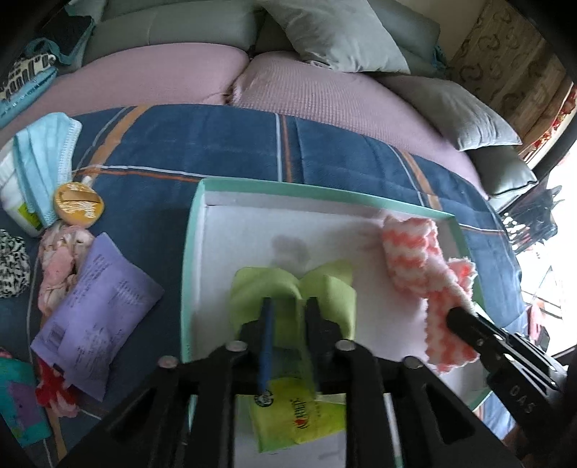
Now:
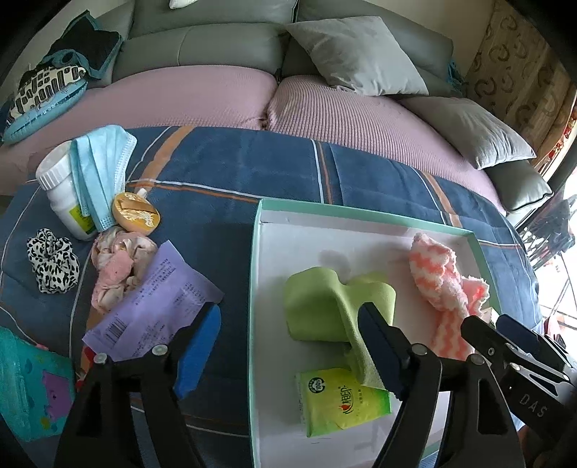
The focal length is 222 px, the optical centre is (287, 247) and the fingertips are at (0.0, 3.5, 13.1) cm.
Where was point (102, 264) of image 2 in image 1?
[46, 263]
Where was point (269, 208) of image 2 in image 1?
[214, 189]
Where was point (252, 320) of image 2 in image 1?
[188, 320]
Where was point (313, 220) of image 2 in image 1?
[266, 201]
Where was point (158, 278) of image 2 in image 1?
[91, 277]
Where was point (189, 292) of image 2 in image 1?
[124, 290]
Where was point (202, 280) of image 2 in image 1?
[140, 276]
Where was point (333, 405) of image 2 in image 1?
[285, 420]
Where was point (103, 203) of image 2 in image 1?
[44, 198]
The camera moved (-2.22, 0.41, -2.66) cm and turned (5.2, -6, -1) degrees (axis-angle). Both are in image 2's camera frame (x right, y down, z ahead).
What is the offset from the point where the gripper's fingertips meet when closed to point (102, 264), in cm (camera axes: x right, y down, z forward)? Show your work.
In image 1: (46, 263)
Lens distortion: too large to triangulate
Estimated depth: about 13.2 cm
Right of the camera: about -14.9 cm
Down from the camera: about 1.3 cm
From the fingertips = (right, down, depth) - fingertips = (-14.9, 1.3, 13.2) - (0.0, 3.5, 13.1) = (-14.9, -2.2, 0.1) cm
Between the fingers? no
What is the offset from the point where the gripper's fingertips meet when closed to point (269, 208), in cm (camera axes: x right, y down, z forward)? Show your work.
In image 1: (214, 189)
Lens distortion: too large to triangulate
Estimated depth: about 19.1 cm
Right of the camera = (x - centre x) * depth / focal length = (269 - 287) * 19.1 / 222 = -1.5 cm
Down from the camera = (y - centre y) * depth / focal length = (208 - 247) * 19.1 / 222 = -3.4 cm
From the fingertips = (right, down, depth) - fingertips = (-1.5, -3.4, 19.1) - (0.0, 3.5, 13.1) = (-1.5, -6.9, 6.0) cm
Between the fingers? no
